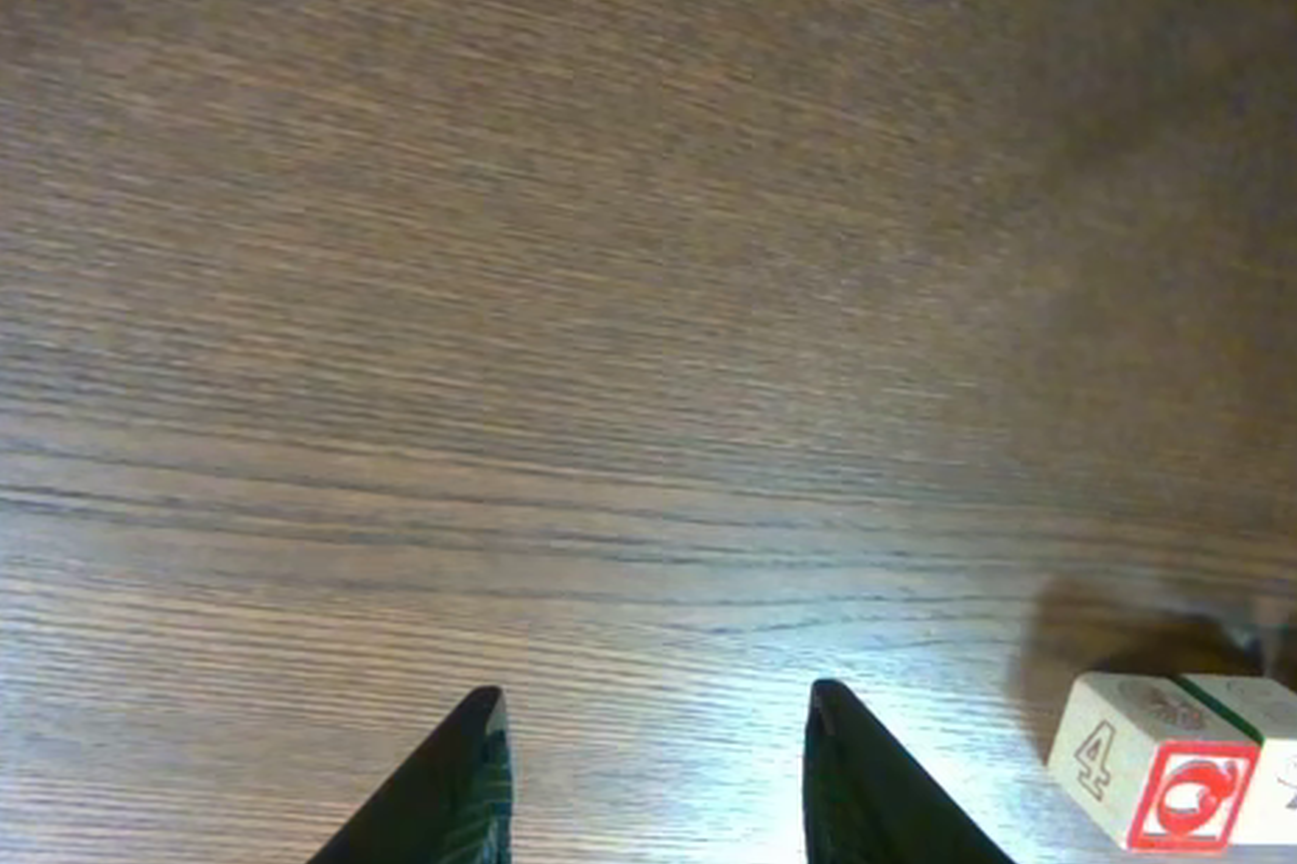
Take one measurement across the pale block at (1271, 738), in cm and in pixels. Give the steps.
True size: about 4.1 cm
Edge pixels: (1271, 680), (1271, 843)
Apparent size = 843 - 680 = 163 px
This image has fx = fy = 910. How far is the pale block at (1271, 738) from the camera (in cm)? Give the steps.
Depth = focal length * true size / apparent size = 910 * 4.1 / 163 = 22.9 cm
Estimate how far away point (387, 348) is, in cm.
17.8
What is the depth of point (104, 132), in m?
0.160
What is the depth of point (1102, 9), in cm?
19.2
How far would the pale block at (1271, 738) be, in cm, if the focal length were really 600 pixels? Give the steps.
Depth = focal length * true size / apparent size = 600 * 4.1 / 163 = 15.1 cm
